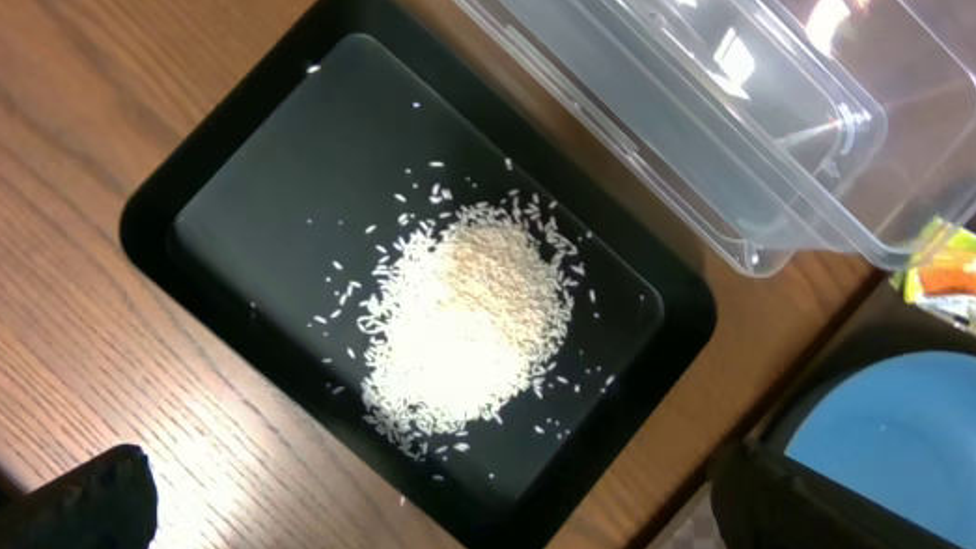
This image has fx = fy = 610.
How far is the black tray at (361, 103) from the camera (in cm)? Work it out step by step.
Physical size ≈ 28.7 cm
Opposite edges: (225, 100), (625, 442)
Size in the image = √((625 - 225)² + (442 - 100)²) = 526 px
Depth = focal length × physical size / size in the image = 610 × 28.7 / 526 = 33.3 cm
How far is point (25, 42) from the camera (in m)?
0.34
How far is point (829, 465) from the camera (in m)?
0.36
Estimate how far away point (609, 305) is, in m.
0.36
